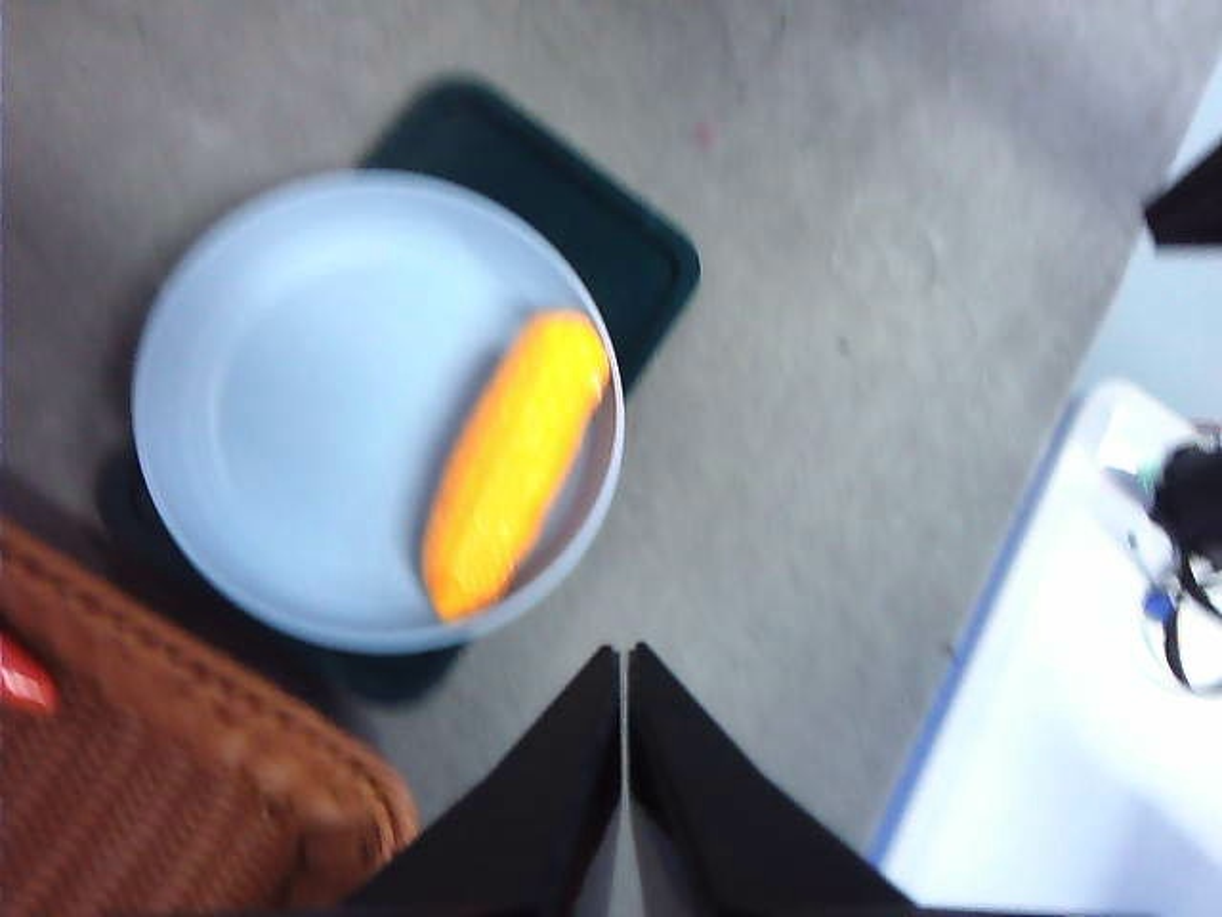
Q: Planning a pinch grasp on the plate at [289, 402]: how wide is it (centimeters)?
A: 20.3 cm
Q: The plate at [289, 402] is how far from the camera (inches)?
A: 15.4 in
